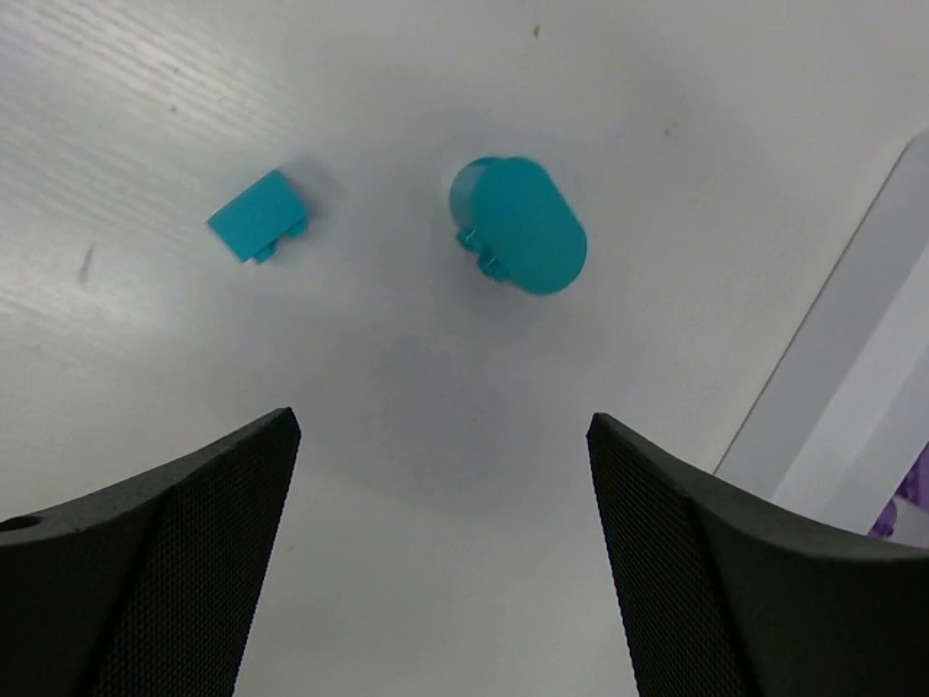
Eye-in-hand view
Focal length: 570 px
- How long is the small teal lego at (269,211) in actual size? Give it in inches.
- 1.2 inches
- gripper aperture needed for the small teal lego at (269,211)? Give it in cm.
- 2.0 centimetres
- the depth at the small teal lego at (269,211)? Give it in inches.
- 8.1 inches
